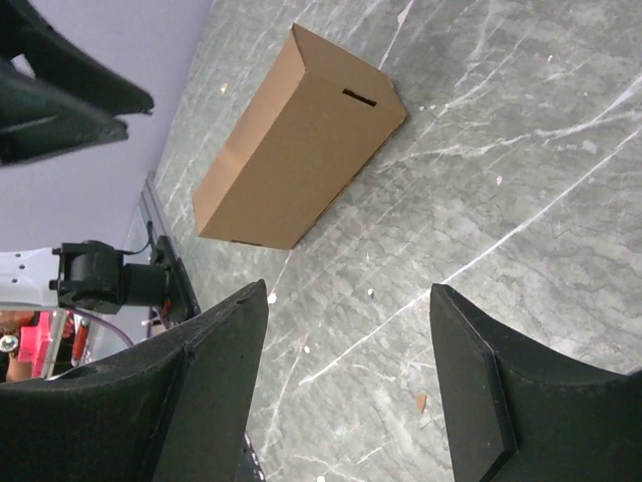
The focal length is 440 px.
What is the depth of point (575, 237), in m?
0.23
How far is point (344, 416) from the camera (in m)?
0.34
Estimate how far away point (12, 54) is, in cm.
30.7
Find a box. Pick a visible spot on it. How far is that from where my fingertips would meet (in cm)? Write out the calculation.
Where the fingertips would meet: pixel (349, 293), depth ≈ 14.9 cm
Box: pixel (324, 114), depth ≈ 30.1 cm
Ahead = object depth - fingertip depth = 30.1 - 14.9 = 15.2 cm
Right of the fingertips ≈ -2.3 cm
Down from the fingertips ≈ -10.4 cm
Straight-line distance = sqrt(ahead^2 + right^2 + down^2) = sqrt(15.2^2 + (-2.3)^2 + (-10.4)^2) = 18.6 cm
